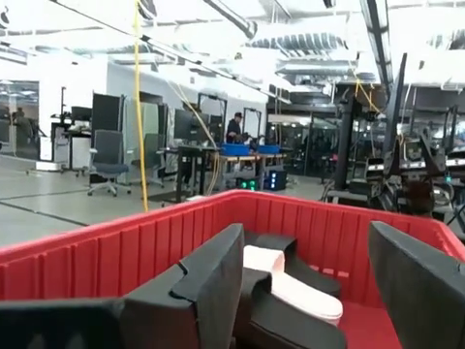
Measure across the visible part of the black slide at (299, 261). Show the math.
Actual size: about 18.6 cm
Endpoints: (260, 234), (340, 290)
Apparent size = sqrt((340 - 260)^2 + (290 - 234)^2) = 98 px
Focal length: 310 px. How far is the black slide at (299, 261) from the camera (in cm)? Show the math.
Distance from the camera = focal length * actual size / apparent size = 310 * 18.6 / 98 = 58.8 cm
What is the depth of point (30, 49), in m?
5.323
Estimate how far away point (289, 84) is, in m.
6.146
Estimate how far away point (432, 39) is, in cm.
383.6
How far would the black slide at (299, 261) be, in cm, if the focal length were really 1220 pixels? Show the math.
Distance from the camera = focal length * actual size / apparent size = 1220 * 18.6 / 98 = 231.6 cm
